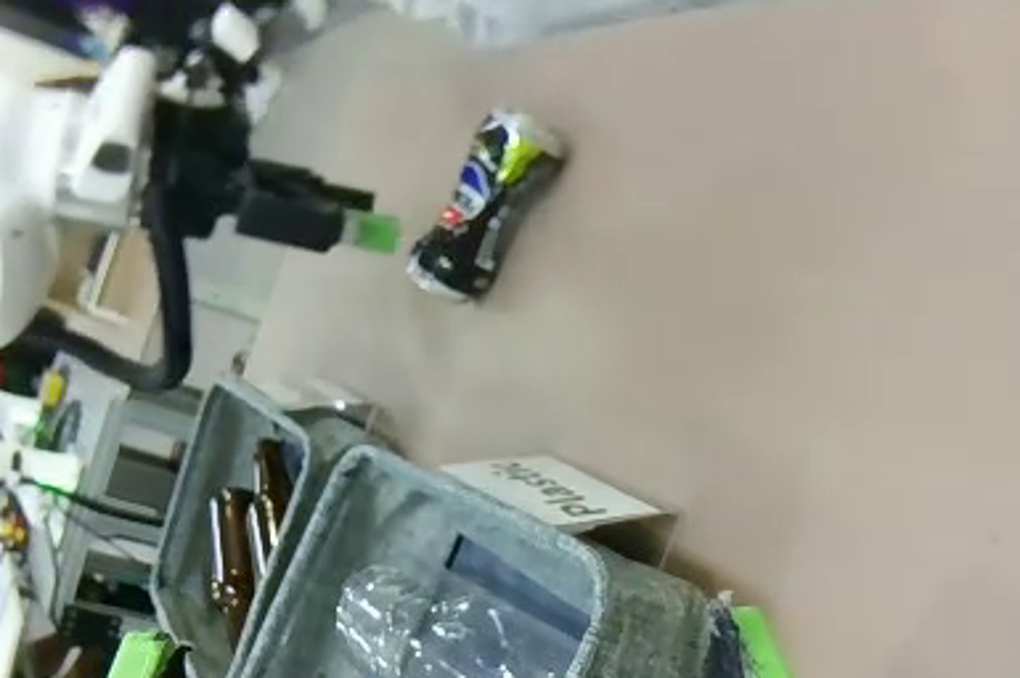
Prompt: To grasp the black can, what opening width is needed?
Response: 5.4 centimeters

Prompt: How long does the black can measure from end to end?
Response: 13.5 centimeters

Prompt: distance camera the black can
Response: 63.6 centimeters

